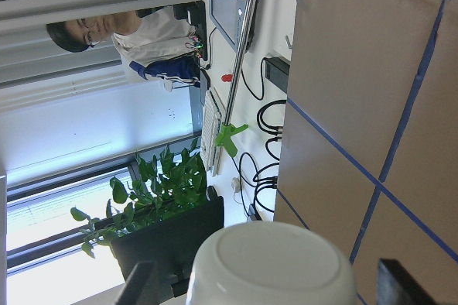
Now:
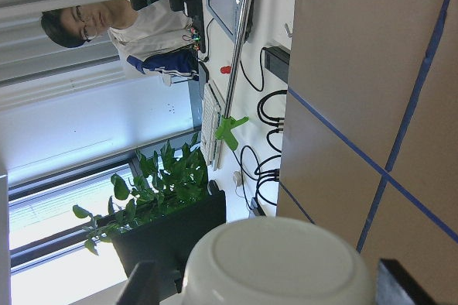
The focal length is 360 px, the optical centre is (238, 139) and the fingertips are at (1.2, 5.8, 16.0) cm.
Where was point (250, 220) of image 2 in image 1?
[248, 224]
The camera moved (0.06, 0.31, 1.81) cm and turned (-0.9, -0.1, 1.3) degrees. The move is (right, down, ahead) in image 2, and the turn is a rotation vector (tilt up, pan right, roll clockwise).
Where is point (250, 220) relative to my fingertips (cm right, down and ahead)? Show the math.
In image 1: (248, 224)
Lens distortion: small
Without the rotation = (248, 224) rotated by (0.9, 0.1, -1.3) degrees = (250, 218)
Shift in y = 218 - 220 = -2 px, too small to triangulate
Depth by eye ~ 14.0 cm
Right of the camera = (x - centre x) * depth / focal length = (250 - 238) * 14.0 / 360 = 0.5 cm
Down from the camera = (y - centre y) * depth / focal length = (220 - 139) * 14.0 / 360 = 3.1 cm
From the fingertips = (right, down, depth) - fingertips = (0.5, 3.1, 14.0) - (1.2, 5.8, 16.0) = (-0.7, -2.7, -2.0) cm
Between the fingers? no
